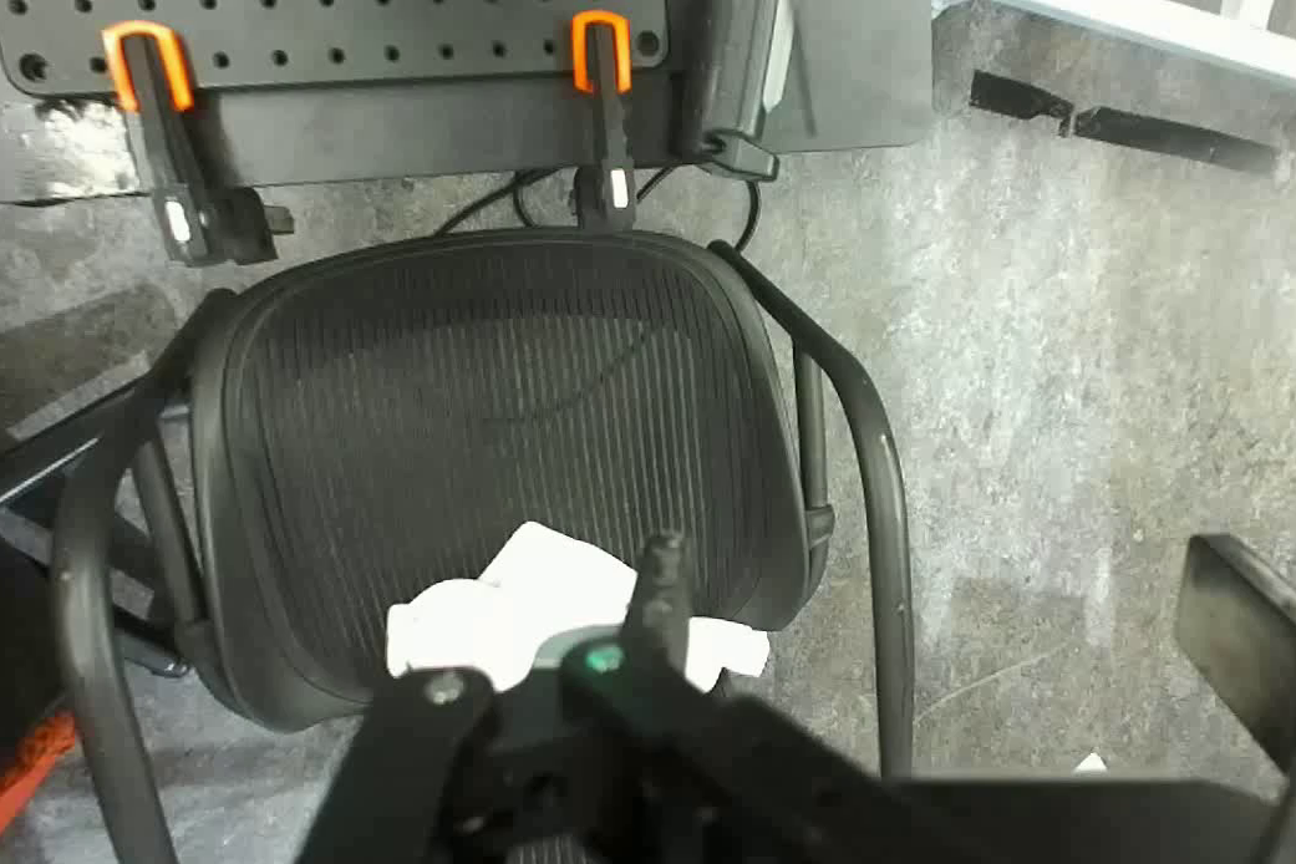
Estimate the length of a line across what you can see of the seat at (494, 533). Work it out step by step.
True span ≈ 56.5 cm
Opposite edges: (55, 605), (898, 468)
Span in pixels = √((898 - 55)² + (605 - 468)²) = 854 px
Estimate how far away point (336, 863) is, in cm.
8.3
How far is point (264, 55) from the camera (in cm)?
43.3
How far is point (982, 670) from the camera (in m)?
1.536
